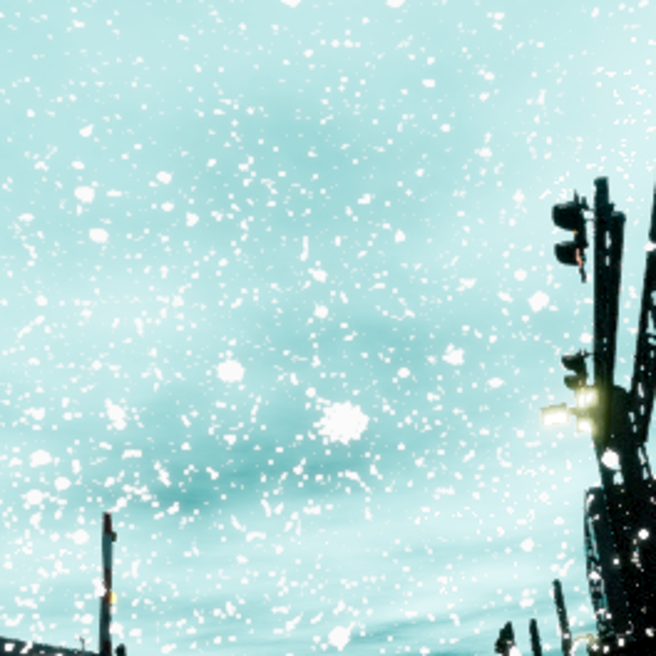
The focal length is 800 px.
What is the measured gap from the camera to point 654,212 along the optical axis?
10.1 meters

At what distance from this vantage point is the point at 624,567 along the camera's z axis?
16.5 meters

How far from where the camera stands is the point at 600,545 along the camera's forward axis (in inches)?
1575

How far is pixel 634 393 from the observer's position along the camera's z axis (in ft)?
49.9

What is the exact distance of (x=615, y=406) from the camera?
50.1 feet

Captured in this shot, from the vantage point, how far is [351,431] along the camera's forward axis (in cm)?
146

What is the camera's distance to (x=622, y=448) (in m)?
14.8

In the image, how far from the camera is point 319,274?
27.7 feet

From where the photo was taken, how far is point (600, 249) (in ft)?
35.5
